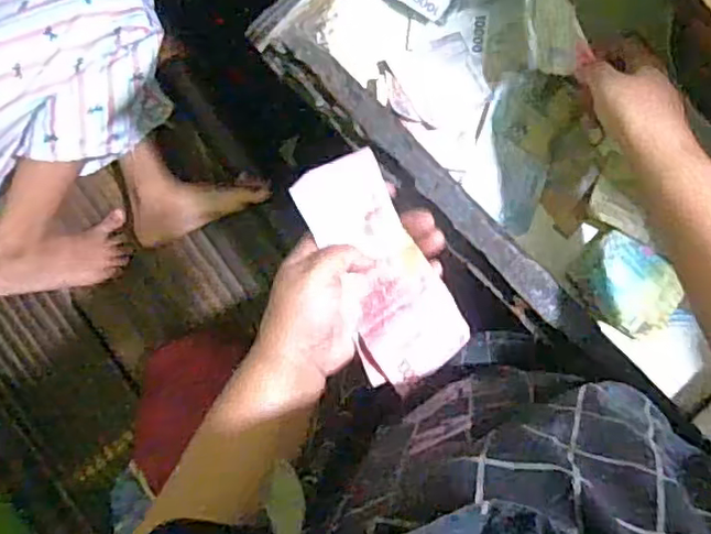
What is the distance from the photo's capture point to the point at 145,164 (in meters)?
0.876

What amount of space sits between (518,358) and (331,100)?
0.783 feet

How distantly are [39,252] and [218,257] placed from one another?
0.742ft

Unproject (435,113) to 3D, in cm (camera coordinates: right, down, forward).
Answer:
(6.5, -12.4, 54.2)

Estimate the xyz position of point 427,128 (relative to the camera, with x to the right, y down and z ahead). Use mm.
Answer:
(58, -112, 543)

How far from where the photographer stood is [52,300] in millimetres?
1006

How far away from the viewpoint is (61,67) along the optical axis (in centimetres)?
75.6

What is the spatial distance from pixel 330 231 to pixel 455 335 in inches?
4.34

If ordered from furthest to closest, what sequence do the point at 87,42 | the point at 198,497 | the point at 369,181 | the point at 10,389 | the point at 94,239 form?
the point at 10,389 → the point at 94,239 → the point at 87,42 → the point at 369,181 → the point at 198,497

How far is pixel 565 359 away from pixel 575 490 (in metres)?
0.272

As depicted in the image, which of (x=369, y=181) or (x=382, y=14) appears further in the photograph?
(x=382, y=14)

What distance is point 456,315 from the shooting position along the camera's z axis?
46.5 centimetres

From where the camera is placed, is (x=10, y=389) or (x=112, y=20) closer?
(x=112, y=20)

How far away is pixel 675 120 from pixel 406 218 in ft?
0.604

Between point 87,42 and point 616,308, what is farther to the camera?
point 87,42

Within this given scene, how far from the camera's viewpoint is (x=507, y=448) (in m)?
0.279

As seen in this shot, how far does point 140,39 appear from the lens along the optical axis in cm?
77.5

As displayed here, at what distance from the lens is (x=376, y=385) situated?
0.464 metres

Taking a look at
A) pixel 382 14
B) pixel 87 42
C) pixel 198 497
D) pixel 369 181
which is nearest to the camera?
pixel 198 497

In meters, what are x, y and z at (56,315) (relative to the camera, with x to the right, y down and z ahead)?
(-0.436, 0.069, 1.021)

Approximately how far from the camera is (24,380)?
1.033 metres

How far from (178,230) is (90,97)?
199 millimetres

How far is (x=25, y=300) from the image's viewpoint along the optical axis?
0.995 meters
